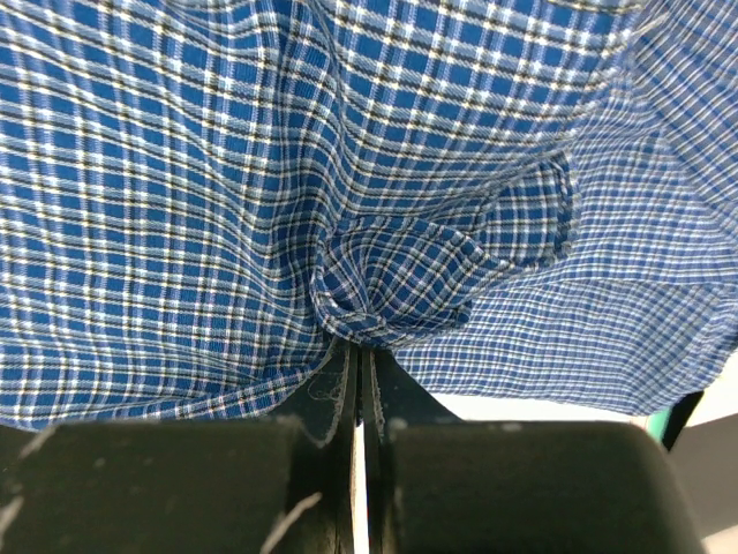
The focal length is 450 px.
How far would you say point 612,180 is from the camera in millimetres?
220

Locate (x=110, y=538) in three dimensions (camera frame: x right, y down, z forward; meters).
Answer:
(-0.017, 0.017, 0.029)

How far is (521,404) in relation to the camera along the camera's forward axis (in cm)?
27.3

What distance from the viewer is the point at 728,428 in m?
0.342

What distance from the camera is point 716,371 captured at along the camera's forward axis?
0.279 metres

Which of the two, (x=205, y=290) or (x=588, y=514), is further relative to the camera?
(x=205, y=290)

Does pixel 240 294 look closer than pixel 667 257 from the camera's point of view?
Yes

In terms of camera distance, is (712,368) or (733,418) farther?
(733,418)

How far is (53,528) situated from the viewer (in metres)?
0.030

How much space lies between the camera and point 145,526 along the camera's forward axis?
30 mm

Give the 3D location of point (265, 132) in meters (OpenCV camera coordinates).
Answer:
(-0.024, -0.034, 0.105)

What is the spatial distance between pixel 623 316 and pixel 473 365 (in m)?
0.100

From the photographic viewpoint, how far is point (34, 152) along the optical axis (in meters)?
0.105

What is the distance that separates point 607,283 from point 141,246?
0.233 m

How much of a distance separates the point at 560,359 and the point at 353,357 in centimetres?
18.0

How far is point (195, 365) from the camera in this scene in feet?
0.456

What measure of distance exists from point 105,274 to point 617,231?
0.228 metres

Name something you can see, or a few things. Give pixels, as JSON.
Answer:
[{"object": "shirt", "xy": [392, 277]}]
